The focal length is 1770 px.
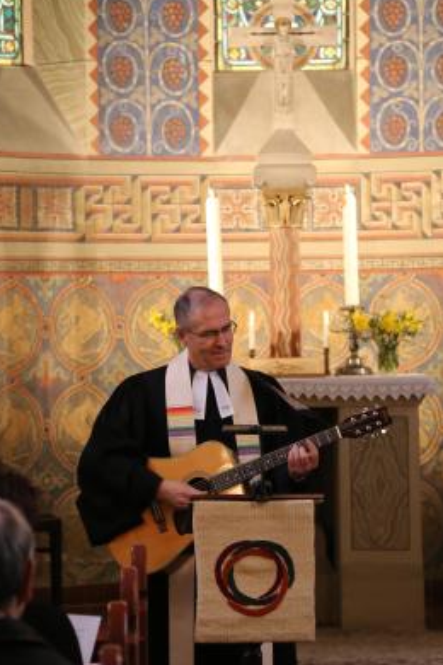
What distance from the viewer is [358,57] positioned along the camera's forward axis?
1037 centimetres

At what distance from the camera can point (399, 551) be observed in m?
8.14

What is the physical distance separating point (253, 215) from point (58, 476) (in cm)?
187

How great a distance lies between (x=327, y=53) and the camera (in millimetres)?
10522

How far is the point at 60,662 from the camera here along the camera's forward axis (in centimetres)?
291

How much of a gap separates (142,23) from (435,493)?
3204mm

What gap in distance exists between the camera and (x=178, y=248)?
10086 mm

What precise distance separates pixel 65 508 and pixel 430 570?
2.09m

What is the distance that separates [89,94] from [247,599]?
220 inches

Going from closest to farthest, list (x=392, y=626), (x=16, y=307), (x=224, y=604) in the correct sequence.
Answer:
(x=224, y=604) → (x=392, y=626) → (x=16, y=307)

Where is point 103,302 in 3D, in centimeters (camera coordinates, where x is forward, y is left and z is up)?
(1003, 67, 17)

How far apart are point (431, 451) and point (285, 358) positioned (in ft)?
5.17

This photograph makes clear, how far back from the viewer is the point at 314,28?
9489 millimetres

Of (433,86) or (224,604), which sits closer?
(224,604)

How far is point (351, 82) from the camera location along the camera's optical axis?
34.1 feet

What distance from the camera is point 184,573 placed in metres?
5.93

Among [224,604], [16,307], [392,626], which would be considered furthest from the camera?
[16,307]

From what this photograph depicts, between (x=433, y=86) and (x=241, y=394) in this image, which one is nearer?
(x=241, y=394)

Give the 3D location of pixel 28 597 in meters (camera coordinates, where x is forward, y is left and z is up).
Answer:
(3.11, 0.34, -0.47)

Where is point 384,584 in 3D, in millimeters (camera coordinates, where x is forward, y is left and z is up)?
(8130, -751, -1159)

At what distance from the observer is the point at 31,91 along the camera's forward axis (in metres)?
10.2

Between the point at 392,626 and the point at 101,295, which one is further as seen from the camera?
the point at 101,295

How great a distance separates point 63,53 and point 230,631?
227 inches
